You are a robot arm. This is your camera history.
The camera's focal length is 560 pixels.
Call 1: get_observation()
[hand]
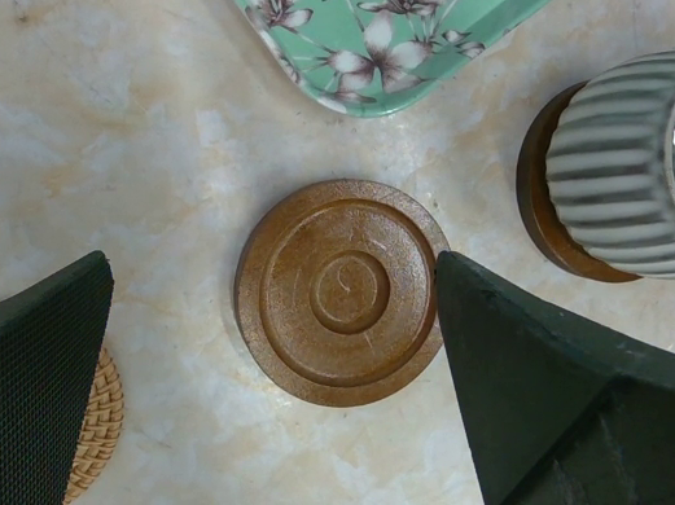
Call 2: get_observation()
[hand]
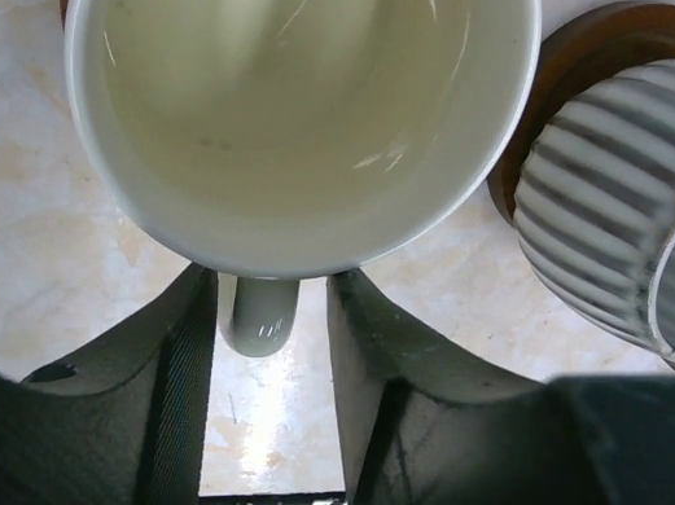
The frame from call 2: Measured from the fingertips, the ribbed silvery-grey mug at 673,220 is 11.5 cm away.
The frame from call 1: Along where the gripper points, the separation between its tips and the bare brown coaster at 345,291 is 5.7 cm.
